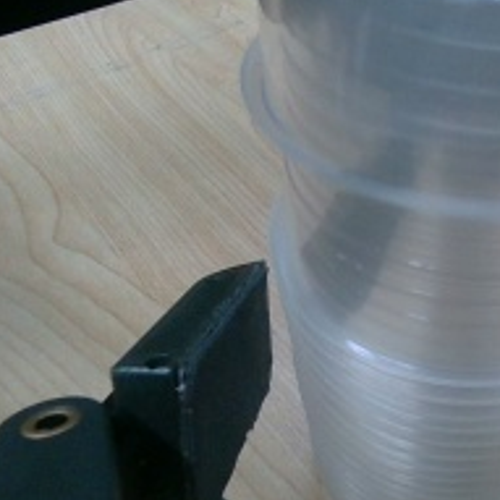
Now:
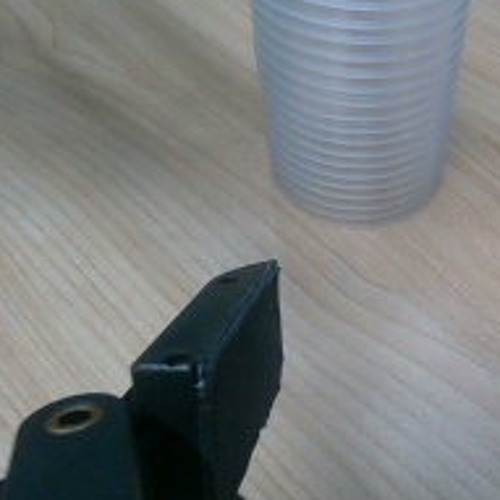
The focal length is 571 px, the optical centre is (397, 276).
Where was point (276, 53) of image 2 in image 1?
[325, 401]
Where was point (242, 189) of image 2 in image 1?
[275, 485]
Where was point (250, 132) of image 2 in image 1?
[287, 376]
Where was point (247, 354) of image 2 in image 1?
on the gripper
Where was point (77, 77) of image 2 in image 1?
[76, 288]
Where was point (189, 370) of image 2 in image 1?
on the gripper
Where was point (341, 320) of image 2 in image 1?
out of view
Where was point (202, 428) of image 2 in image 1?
on the gripper
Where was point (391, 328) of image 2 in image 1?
out of view
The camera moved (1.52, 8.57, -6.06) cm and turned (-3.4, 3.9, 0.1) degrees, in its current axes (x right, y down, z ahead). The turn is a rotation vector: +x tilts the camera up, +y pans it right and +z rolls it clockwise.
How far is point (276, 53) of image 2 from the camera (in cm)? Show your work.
Match in image 1: (325, 401)
Lens distortion: small
With the camera's turn undone = (325, 401) rotated by (3.4, -3.9, -0.1) degrees = (286, 367)
Parallax in y = 367 - 53 = 314 px
Pixels from centre = 367 - 276 = 91 px
Depth = (focal length * move down - pixels from centre * move ahead) / parallax = (571 * 8.57 - 91 * (-6.06)) / 314 = (4893.47 - (-551.46)) / 314 = 5444.93 / 314 = 17.3 cm
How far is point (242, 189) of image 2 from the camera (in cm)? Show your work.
Match in image 1: (275, 485)
Lens distortion: small
With the camera's turn undone = (275, 485) rotated by (3.4, -3.9, -0.1) degrees = (237, 451)
Parallax in y = 451 - 189 = 262 px
Pixels from centre = 451 - 276 = 175 px
Depth = (focal length * move down - pixels from centre * move ahead) / parallax = (571 * 8.57 - 175 * (-6.06)) / 262 = (4893.47 - (-1060.5)) / 262 = 5953.97 / 262 = 22.7 cm
